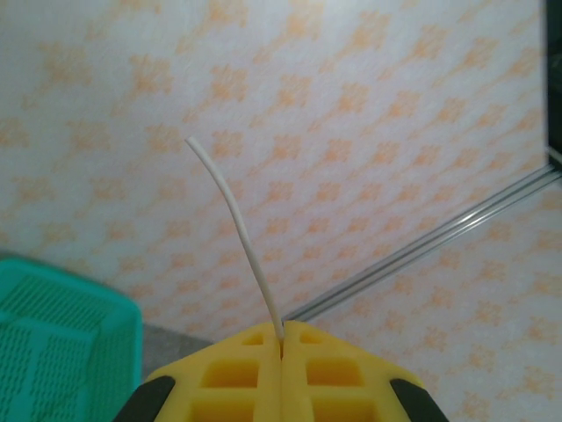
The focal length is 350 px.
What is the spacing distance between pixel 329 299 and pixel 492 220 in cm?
43.8

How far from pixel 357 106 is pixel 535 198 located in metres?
0.531

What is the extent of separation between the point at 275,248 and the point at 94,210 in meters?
0.354

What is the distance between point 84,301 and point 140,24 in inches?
19.14

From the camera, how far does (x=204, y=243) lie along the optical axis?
66.8 cm

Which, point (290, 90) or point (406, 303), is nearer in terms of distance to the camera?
point (290, 90)

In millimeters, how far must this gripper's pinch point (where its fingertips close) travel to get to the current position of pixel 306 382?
31

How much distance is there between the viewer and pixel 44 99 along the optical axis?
0.408 metres

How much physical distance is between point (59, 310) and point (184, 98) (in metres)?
0.451

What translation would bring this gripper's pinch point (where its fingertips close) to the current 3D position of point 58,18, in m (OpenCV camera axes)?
(-0.228, -0.235, 0.262)

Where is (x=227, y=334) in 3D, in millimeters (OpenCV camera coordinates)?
(-138, 345, 971)

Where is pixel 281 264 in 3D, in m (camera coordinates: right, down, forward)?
(0.011, 0.119, 0.785)

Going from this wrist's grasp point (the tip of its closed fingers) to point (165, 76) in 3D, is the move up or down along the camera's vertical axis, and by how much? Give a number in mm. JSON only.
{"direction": "up", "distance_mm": 203}

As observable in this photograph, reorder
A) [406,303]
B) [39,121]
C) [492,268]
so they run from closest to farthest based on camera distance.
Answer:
[39,121] → [492,268] → [406,303]

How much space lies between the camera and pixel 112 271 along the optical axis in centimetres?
65.8

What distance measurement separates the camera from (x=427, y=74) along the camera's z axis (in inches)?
20.36

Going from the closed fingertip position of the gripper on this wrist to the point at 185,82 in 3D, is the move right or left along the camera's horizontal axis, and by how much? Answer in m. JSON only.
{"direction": "left", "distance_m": 0.117}

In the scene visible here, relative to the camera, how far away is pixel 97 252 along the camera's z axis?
61.1cm

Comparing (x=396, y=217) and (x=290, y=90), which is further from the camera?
(x=396, y=217)

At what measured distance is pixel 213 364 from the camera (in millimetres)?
71

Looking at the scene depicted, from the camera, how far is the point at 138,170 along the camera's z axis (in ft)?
1.680

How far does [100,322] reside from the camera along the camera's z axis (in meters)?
0.664

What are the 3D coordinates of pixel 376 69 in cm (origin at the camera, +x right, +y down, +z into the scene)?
(14.2, -20.4, 49.0)

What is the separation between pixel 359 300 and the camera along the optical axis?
901 millimetres

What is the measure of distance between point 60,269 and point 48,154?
0.255m

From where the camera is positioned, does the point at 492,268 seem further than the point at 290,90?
Yes

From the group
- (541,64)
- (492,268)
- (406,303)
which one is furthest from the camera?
(406,303)
